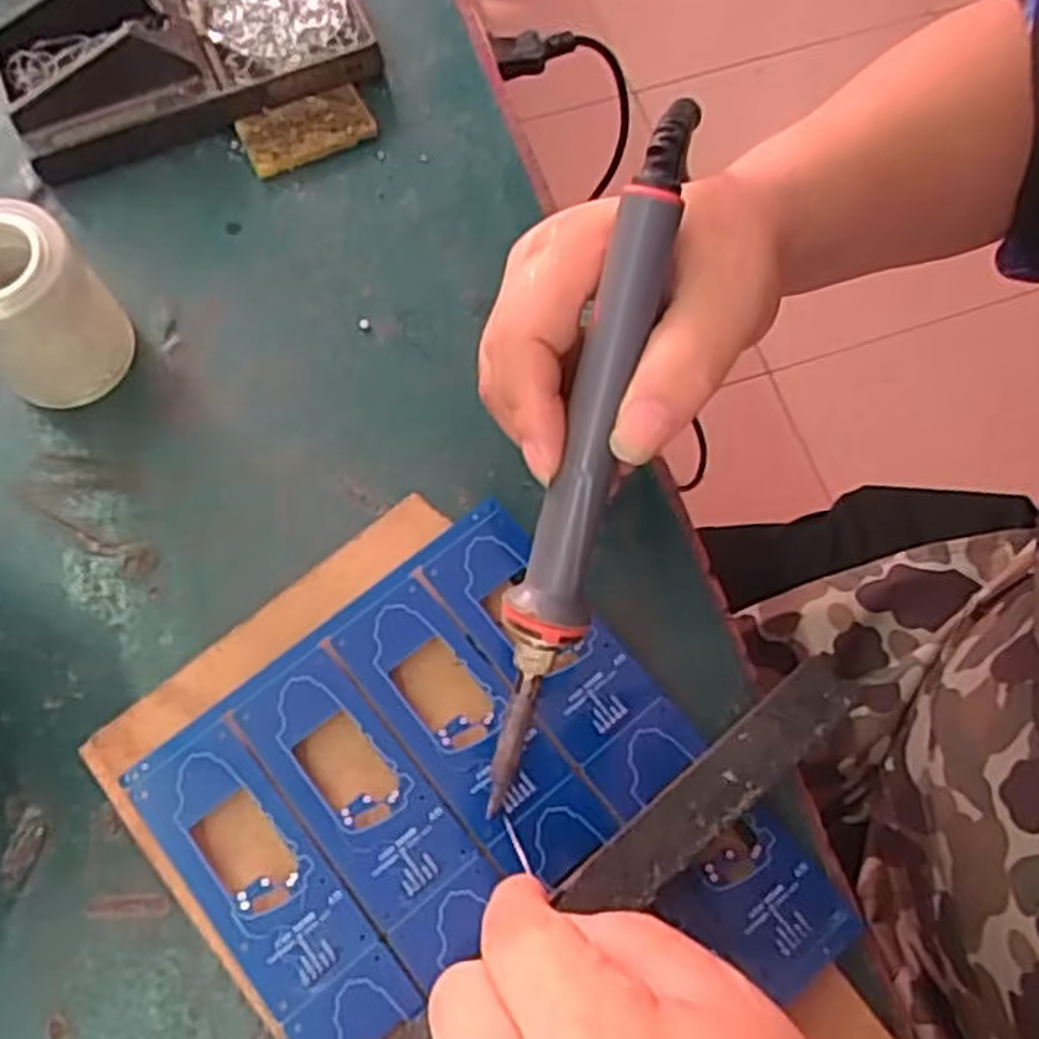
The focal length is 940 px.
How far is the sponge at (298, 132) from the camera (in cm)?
42.2
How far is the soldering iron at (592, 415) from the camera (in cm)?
28.5
